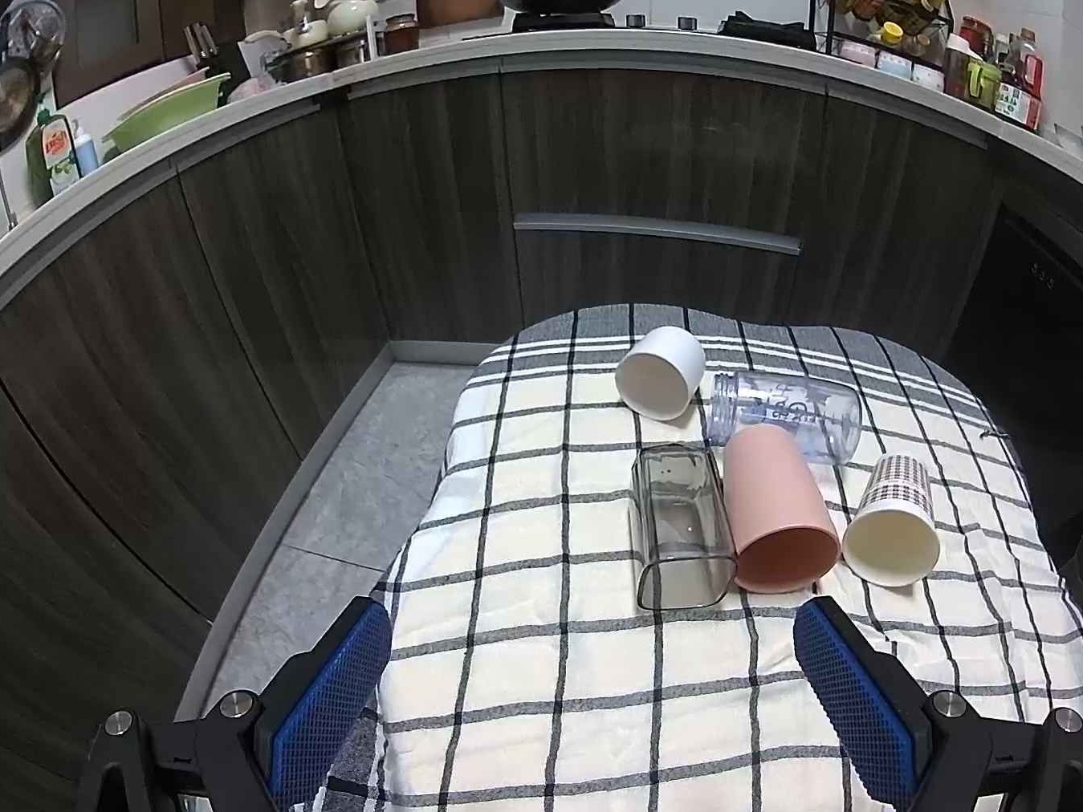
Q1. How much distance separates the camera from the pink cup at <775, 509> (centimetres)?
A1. The pink cup at <775, 509> lies at roughly 28.5 cm from the camera.

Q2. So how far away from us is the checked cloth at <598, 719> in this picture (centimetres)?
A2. The z-distance from the camera to the checked cloth at <598, 719> is 26.4 cm.

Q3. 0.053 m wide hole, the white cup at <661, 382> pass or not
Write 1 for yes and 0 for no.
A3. 0

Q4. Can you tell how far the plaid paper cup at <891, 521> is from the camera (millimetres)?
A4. The camera is separated from the plaid paper cup at <891, 521> by 288 mm.

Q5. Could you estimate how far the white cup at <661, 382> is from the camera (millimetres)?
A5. The white cup at <661, 382> has a depth from the camera of 408 mm.

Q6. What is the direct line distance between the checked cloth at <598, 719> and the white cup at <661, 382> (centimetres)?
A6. The 3D distance between the checked cloth at <598, 719> and the white cup at <661, 382> comes to 26.8 cm.

